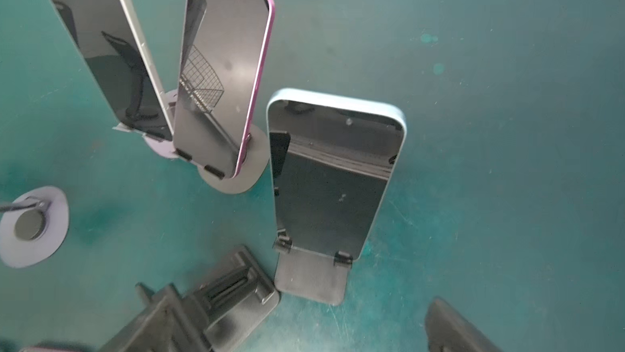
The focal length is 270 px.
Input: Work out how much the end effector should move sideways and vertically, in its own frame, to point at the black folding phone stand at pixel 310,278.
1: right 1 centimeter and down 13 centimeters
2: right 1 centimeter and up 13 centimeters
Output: 1
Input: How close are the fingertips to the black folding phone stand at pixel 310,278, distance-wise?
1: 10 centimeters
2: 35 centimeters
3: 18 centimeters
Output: 3
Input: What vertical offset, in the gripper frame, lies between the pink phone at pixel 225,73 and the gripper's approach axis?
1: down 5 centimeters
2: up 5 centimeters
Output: 2
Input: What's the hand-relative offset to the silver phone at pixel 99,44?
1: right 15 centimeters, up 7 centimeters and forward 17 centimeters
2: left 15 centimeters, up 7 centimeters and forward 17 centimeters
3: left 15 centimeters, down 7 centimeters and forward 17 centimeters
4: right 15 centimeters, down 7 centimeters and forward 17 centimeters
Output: 2
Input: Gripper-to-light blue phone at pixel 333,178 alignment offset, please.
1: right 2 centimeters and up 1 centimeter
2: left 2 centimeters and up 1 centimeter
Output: 1
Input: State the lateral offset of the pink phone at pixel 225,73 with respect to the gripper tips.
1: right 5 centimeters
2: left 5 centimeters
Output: 2
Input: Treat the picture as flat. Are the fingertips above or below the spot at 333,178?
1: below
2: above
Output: 1
